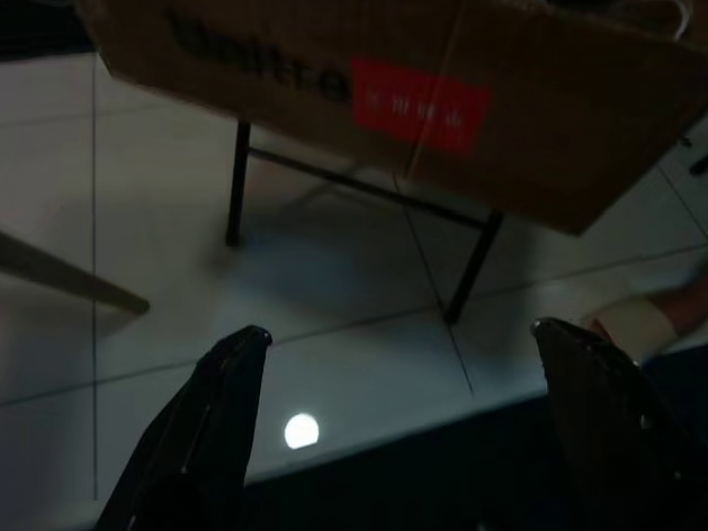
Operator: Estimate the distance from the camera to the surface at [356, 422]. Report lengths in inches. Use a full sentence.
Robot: By my estimate, the surface at [356, 422] is 28.1 inches from the camera.
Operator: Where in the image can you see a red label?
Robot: [419, 106]
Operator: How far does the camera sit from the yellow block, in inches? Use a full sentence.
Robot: I don't see the yellow block anywhere in the frame.
